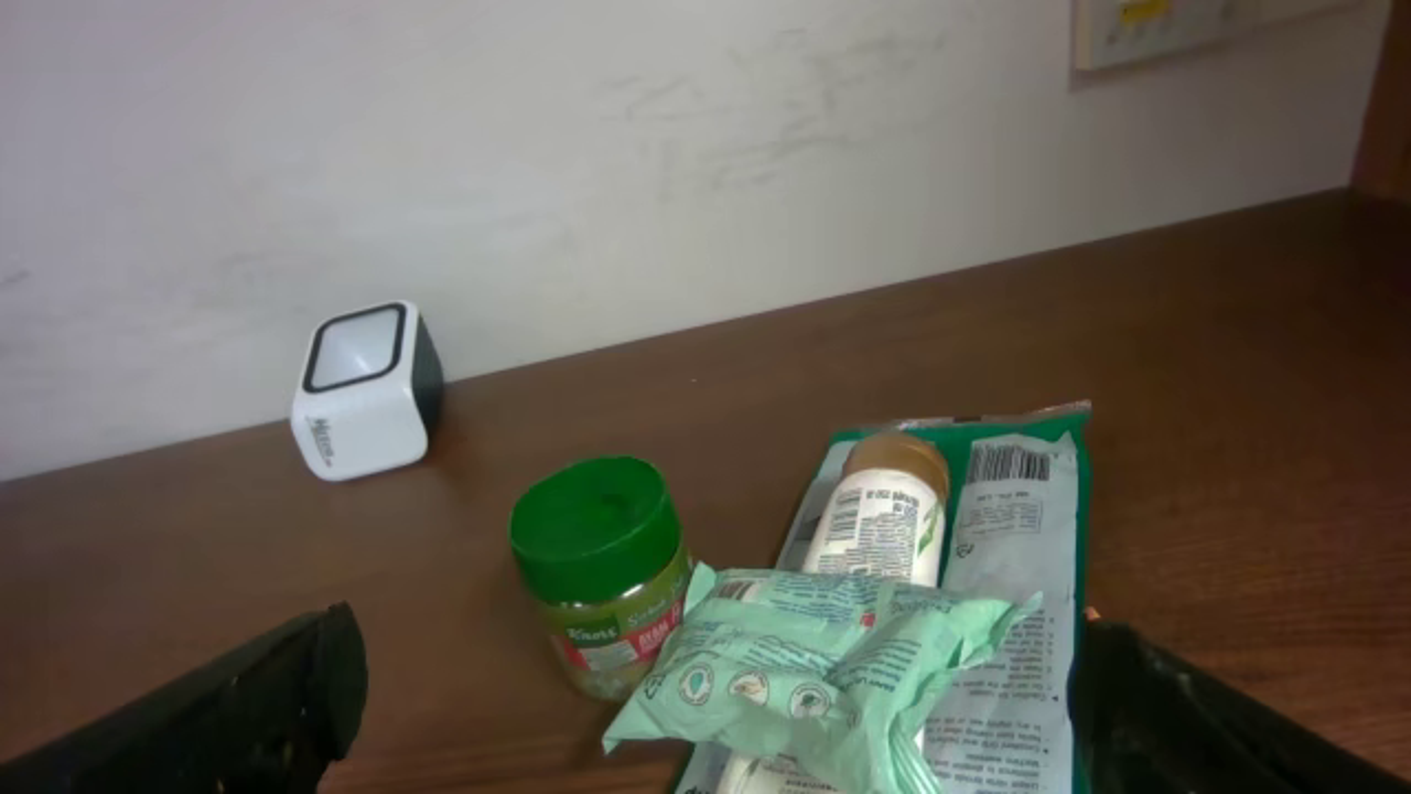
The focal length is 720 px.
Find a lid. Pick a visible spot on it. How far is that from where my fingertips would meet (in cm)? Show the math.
Where the fingertips would meet: at (697, 657), depth ≈ 9.5 cm
Lid: at (596, 528), depth ≈ 26.9 cm
Ahead = object depth − fingertip depth = 26.9 − 9.5 = 17.4 cm
Right of the fingertips ≈ -3.8 cm
Down from the fingertips ≈ 1.5 cm
Total distance = √(ahead² + right² + down²) = √(17.4² + (-3.8)² + 1.5²) = 17.9 cm
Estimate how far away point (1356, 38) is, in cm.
54.4
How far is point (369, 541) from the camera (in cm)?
44.9
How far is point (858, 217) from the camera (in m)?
0.595
